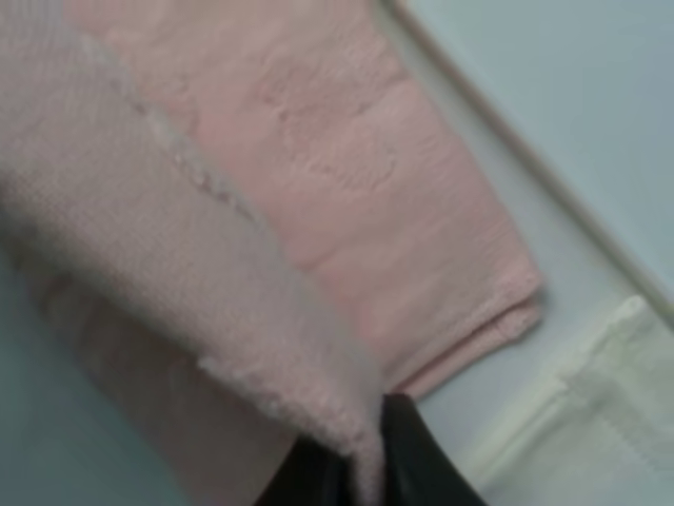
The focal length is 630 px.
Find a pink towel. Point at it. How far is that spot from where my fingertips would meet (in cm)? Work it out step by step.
Where the fingertips would meet: at (359, 420), depth ≈ 12.0 cm
Pink towel: at (289, 89), depth ≈ 19.4 cm
Ahead = object depth - fingertip depth = 19.4 - 12.0 = 7.4 cm
Right of the fingertips ≈ -1.9 cm
Down from the fingertips ≈ -8.2 cm
Total distance = sqrt(ahead^2 + right^2 + down^2) = sqrt(7.4^2 + (-1.9)^2 + (-8.2)^2) = 11.2 cm
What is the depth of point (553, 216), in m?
0.21
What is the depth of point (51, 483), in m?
0.09
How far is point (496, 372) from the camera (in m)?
0.20
